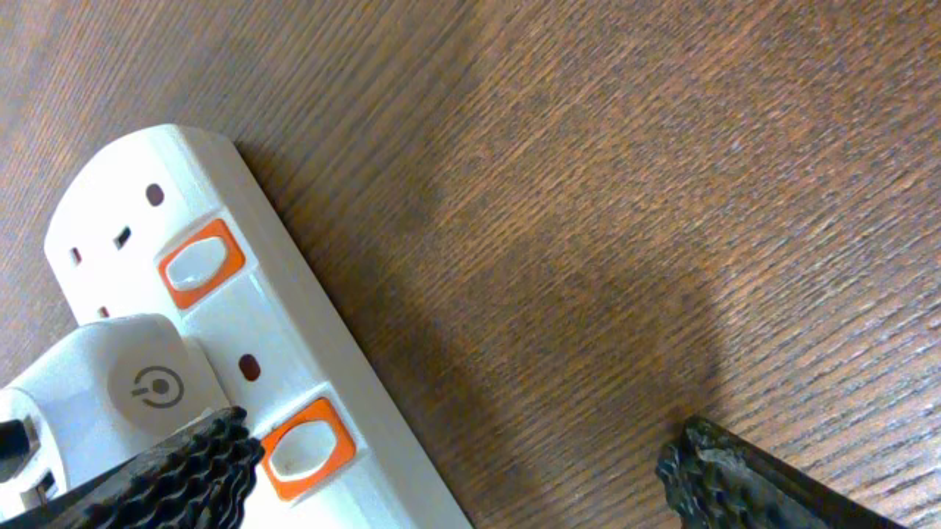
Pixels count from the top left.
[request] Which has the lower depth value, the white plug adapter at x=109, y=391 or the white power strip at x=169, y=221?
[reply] the white plug adapter
